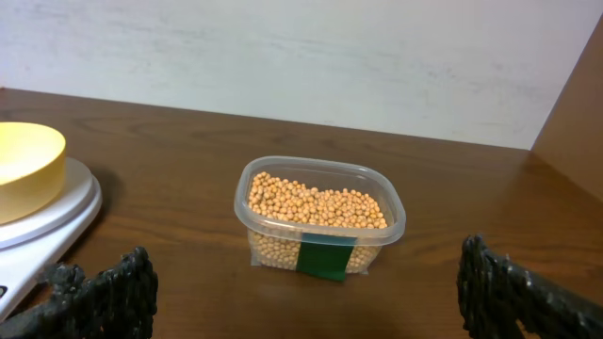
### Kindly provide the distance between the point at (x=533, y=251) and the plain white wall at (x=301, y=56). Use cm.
It comes to 46.5 cm.

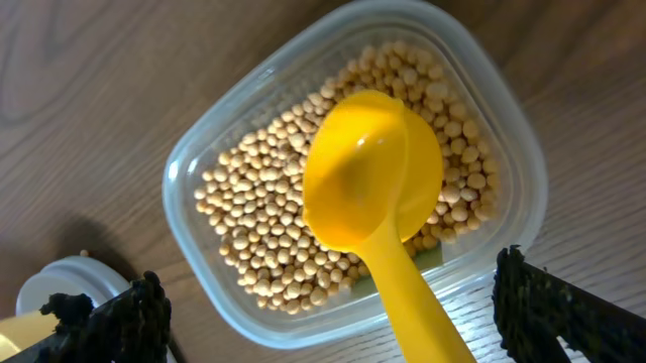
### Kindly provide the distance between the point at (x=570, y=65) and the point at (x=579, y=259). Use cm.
It comes to 10.0 cm.

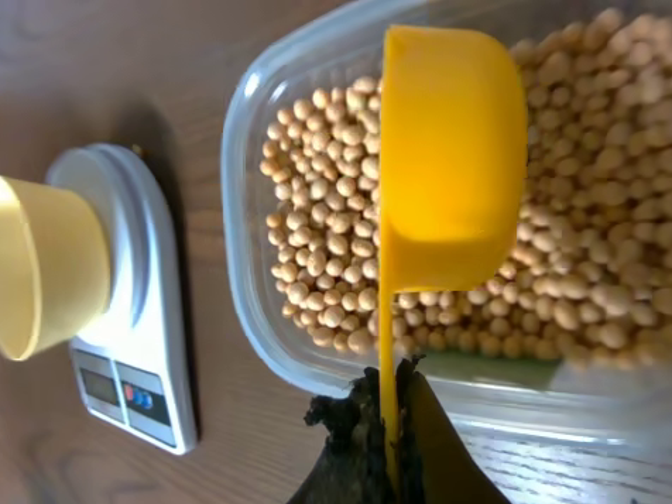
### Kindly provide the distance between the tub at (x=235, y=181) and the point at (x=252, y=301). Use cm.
It comes to 4.4 cm.

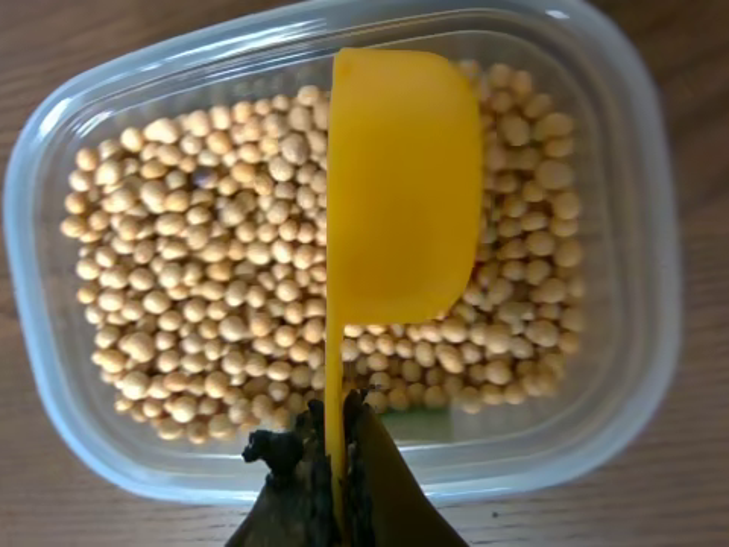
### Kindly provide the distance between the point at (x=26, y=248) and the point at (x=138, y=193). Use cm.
It comes to 3.3 cm.

